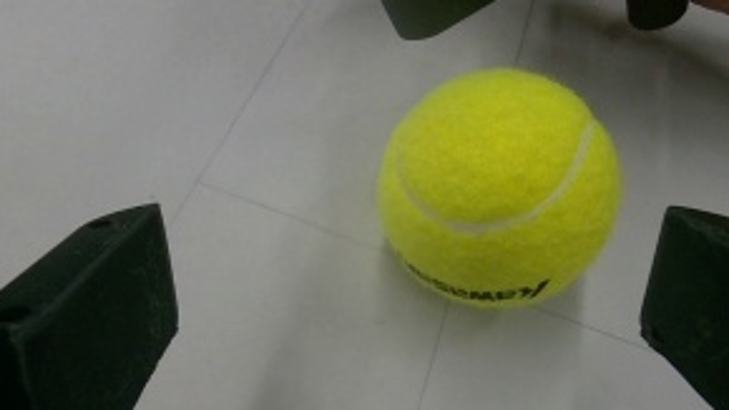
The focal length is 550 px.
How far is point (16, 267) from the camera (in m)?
0.16
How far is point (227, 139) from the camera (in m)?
0.20
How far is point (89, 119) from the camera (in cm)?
18.9
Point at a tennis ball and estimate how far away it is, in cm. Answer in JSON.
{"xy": [498, 179], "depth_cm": 12.9}
